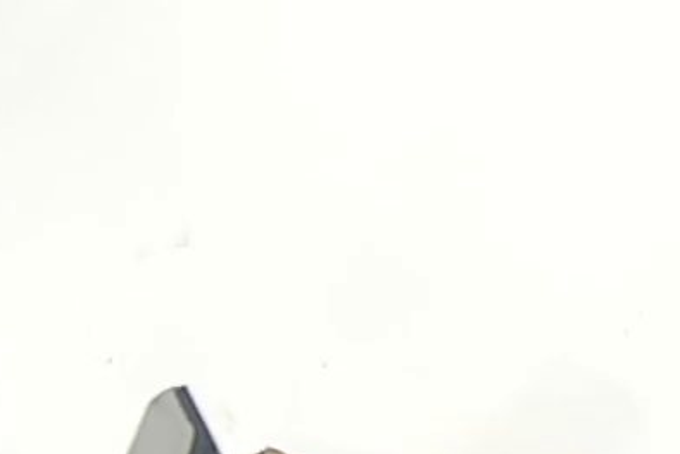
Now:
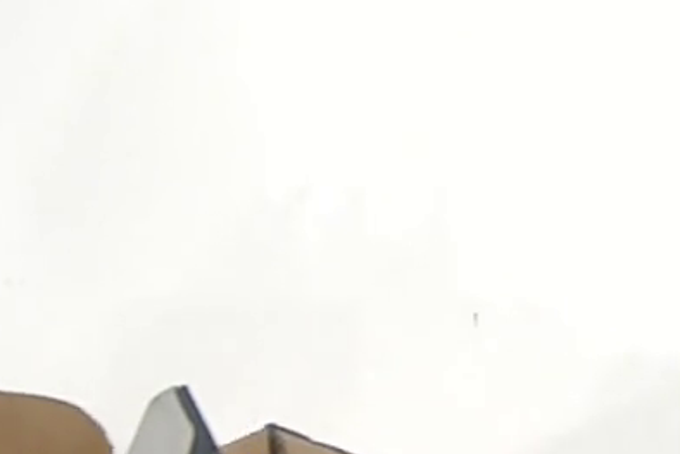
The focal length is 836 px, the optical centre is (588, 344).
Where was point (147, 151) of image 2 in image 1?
[466, 245]
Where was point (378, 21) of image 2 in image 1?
out of view
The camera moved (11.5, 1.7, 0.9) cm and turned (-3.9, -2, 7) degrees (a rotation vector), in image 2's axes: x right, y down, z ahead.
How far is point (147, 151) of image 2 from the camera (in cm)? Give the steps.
Same point in image 1: (466, 245)
Lens distortion: too large to triangulate
Depth by eye ≈ 28.0 cm
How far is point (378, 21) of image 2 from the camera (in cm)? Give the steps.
Same point in image 1: out of view, so can't triangulate
Depth by eye ≈ 28.2 cm
